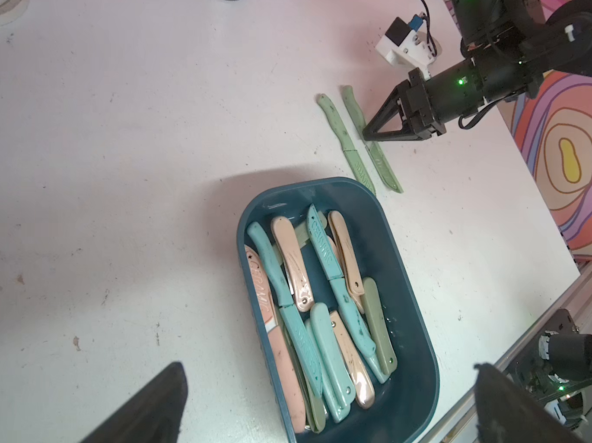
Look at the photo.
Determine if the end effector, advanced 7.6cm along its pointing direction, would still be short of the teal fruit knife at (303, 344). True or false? true
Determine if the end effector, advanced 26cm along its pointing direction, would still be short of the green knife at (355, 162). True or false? true
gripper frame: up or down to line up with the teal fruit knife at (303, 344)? down
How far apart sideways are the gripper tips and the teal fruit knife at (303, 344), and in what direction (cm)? left: 2cm
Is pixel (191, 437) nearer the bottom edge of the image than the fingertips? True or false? true
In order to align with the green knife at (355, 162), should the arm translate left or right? right
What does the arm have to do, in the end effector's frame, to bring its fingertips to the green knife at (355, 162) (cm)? right: 4cm; down: 3cm; forward: 33cm
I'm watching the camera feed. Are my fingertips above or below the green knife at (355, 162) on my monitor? below
